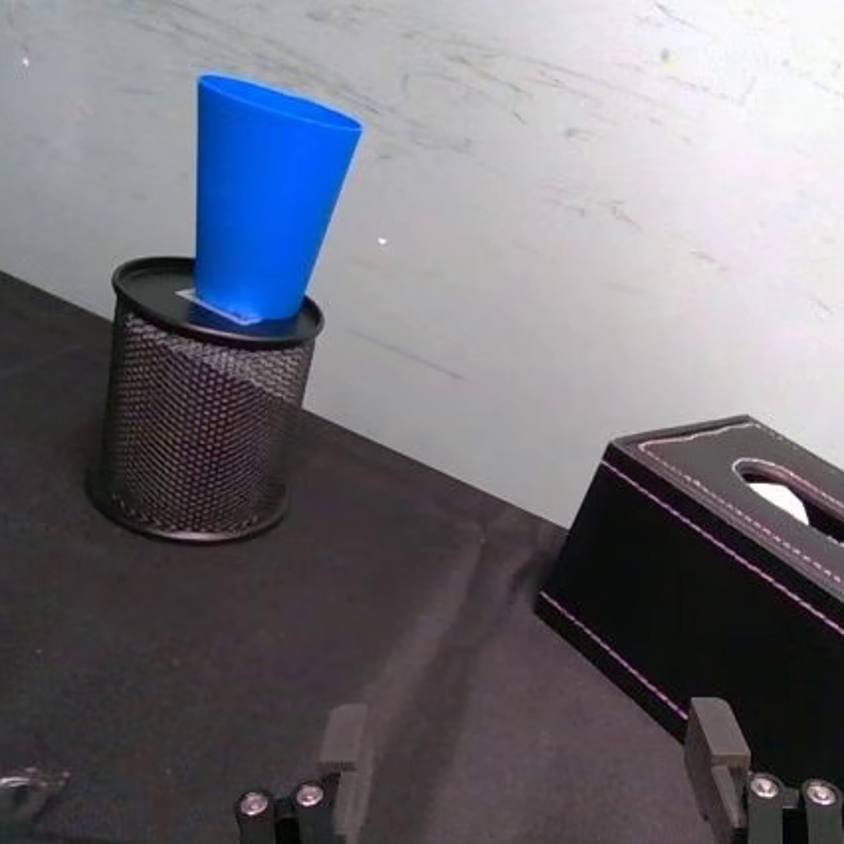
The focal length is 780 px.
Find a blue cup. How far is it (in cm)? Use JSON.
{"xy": [272, 149], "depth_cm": 27.9}
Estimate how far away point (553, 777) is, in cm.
27.8
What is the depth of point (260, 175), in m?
0.285
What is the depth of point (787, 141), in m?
0.554
